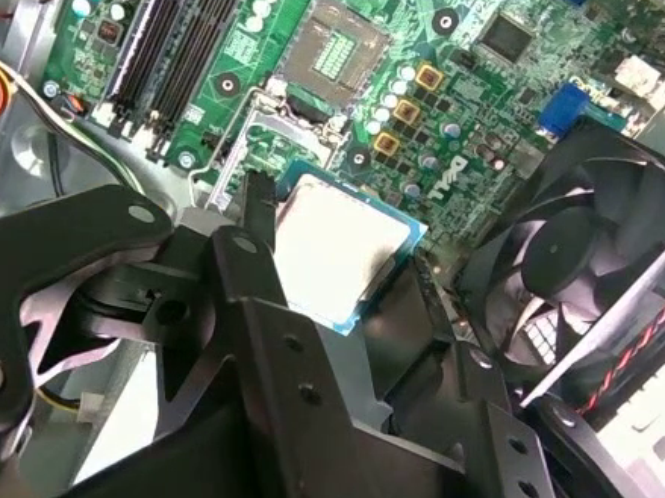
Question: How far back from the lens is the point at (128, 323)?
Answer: About 103 millimetres

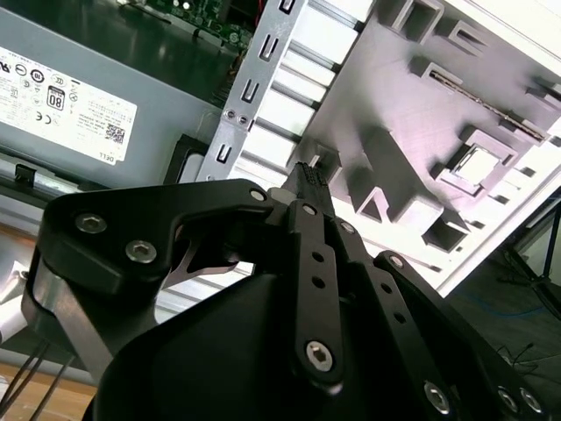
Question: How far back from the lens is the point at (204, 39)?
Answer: About 309 millimetres

